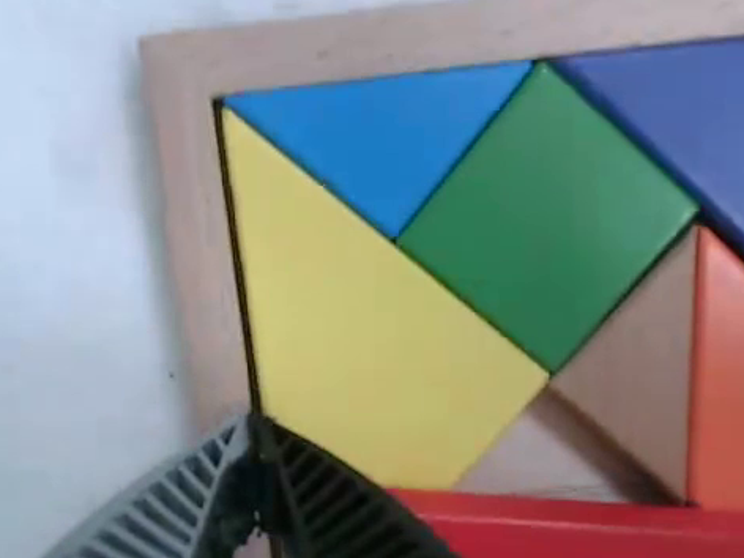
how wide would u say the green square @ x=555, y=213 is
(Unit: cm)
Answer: It's about 3.3 cm across.
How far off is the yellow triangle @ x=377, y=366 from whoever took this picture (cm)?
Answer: 11.6 cm, roughly.
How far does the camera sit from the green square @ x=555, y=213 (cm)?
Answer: Somewhere near 11.0 cm.
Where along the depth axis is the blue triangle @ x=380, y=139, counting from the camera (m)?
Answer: 0.108 m.
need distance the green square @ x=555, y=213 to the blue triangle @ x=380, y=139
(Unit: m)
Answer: Somewhere around 0.029 m.
